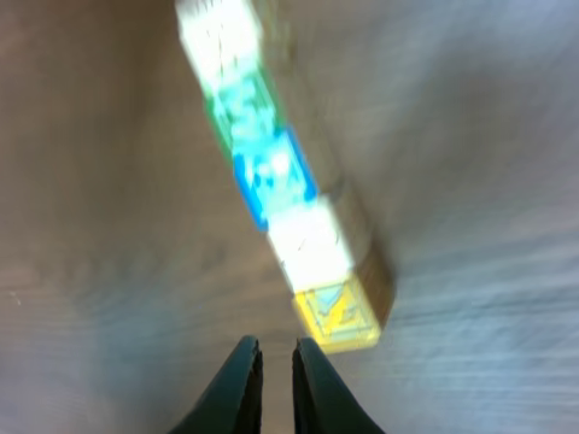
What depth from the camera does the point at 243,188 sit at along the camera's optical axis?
16.4 cm

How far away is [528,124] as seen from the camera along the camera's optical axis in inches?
5.67

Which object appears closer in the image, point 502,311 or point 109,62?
point 502,311

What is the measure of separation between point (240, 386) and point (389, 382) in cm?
15.6

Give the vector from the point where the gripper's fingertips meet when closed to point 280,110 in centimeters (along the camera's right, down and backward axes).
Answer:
(0.0, -7.6, -5.7)

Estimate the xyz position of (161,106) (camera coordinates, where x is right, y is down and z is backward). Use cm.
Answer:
(-6.9, -6.0, -20.8)

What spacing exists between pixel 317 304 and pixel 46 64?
21.9cm

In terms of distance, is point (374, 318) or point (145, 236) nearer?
point (374, 318)

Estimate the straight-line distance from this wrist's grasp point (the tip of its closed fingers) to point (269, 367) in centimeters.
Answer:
14.8

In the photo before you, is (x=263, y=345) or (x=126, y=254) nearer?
(x=263, y=345)

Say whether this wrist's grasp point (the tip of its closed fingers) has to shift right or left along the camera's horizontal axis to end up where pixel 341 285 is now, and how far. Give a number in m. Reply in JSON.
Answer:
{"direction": "right", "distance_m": 0.025}

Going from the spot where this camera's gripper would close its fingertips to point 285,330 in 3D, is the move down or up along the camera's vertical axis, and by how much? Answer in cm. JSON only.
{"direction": "down", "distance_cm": 2.9}

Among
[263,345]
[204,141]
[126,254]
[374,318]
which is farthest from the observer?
[126,254]

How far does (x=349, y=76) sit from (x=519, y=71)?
0.06 metres

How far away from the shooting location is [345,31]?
0.16m

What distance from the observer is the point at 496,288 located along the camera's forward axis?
16.6 centimetres

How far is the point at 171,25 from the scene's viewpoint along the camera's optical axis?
0.19m

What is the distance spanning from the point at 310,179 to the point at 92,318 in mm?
229

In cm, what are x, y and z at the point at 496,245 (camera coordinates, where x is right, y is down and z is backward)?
(8.4, 1.1, -16.1)

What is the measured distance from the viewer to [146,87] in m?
0.21

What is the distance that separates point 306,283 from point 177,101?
0.381 ft

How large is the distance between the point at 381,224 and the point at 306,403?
119mm

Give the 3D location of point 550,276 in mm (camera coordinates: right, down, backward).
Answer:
(102, 23, -156)

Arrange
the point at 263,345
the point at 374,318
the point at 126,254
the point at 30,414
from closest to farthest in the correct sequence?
the point at 374,318, the point at 263,345, the point at 126,254, the point at 30,414

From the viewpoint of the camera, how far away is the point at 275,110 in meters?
0.15

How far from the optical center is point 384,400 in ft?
0.67

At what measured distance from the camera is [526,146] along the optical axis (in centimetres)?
14.6
